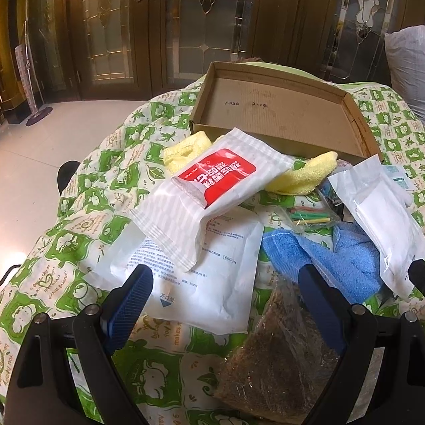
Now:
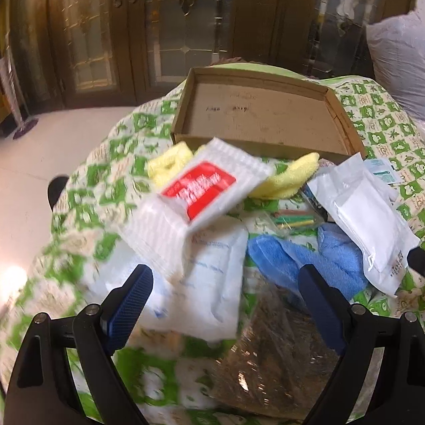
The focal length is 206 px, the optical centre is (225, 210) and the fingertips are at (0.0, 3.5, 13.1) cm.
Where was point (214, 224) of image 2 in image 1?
[229, 214]
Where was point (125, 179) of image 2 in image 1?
[139, 164]
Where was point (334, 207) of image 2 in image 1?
[353, 204]
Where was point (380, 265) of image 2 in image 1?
[395, 268]
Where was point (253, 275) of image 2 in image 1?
[266, 270]
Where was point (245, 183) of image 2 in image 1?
[265, 173]
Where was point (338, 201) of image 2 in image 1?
[357, 199]
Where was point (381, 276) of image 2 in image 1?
[395, 279]
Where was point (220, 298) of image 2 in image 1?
[232, 290]
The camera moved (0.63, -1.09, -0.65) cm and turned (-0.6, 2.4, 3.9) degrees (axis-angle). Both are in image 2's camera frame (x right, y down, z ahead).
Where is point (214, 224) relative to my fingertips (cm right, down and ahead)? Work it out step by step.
Match in image 1: (229, 214)
Lens distortion: small
With the camera's turn undone = (229, 214) rotated by (0.6, -2.4, -3.9) degrees = (221, 212)
Shift in y = 212 - 224 = -12 px
Pixels from centre = 212 - 210 = 2 px
Depth = (focal length * move down - pixels from centre * move ahead) / shift = (206 * (-1.09) - 2 * (-0.65)) / (-12) = (-224.54 - (-1.3)) / (-12) = -223.24 / (-12) = 18.6 cm
Right of the camera = (x - centre x) * depth / focal length = (214 - 225) * 18.6 / 206 = -1.0 cm
Down from the camera = (y - centre y) * depth / focal length = (224 - 210) * 18.6 / 206 = 1.3 cm
Offset = (right, down, depth) - fingertips = (-1.0, 1.3, 18.6) - (0.0, 3.5, 13.1) = (-1.0, -2.2, 5.5) cm
If I closed now, would that point be between the fingertips? no
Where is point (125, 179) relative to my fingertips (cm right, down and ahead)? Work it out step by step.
Match in image 1: (139, 164)
Lens distortion: large, but it has little effect on this depth
With the camera's turn undone = (139, 164) rotated by (0.6, -2.4, -3.9) degrees = (125, 167)
Shift in y = 167 - 179 = -12 px
Pixels from centre = 167 - 210 = -43 px
Depth = (focal length * move down - pixels from centre * move ahead) / shift = (206 * (-1.09) - (-43) * (-0.65)) / (-12) = (-224.54 - 27.95) / (-12) = -252.49 / (-12) = 21.0 cm
Right of the camera ≈ -11.1 cm
Down from the camera ≈ -3.5 cm
Offset = (right, down, depth) - fingertips = (-11.1, -3.5, 21.0) - (0.0, 3.5, 13.1) = (-11.1, -7.0, 7.9) cm
If I closed now, would that point be between the fingertips? no
